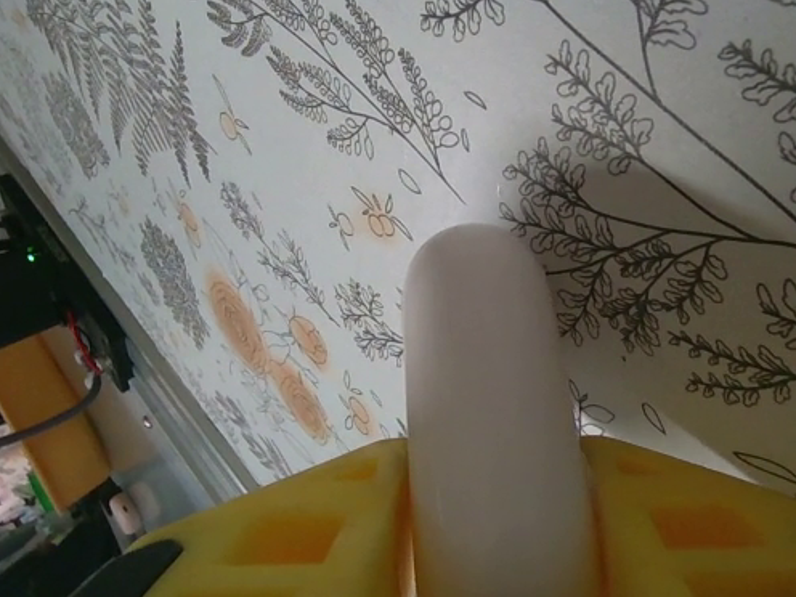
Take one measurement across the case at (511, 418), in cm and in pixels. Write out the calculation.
True size ≈ 2.0 cm
Endpoints: (408, 426), (573, 414)
Apparent size = sqrt((573 - 408)^2 + (426 - 414)^2) = 165 px
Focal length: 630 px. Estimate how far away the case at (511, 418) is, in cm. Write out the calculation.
Depth = focal length * true size / apparent size = 630 * 2.0 / 165 = 7.6 cm
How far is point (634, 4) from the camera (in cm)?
7.6
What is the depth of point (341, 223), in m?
0.147
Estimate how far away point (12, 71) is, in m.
0.337
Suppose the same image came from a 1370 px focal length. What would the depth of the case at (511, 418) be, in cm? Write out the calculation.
Depth = focal length * true size / apparent size = 1370 * 2.0 / 165 = 16.6 cm
